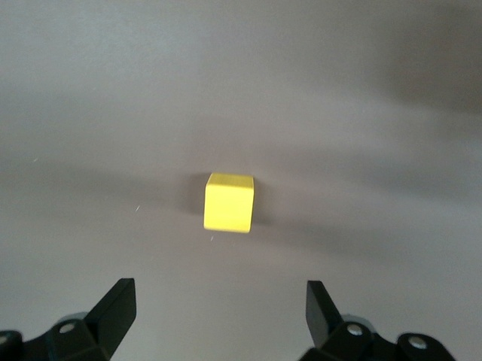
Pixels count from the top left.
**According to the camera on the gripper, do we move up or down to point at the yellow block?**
up

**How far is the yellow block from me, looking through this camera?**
roughly 302 mm

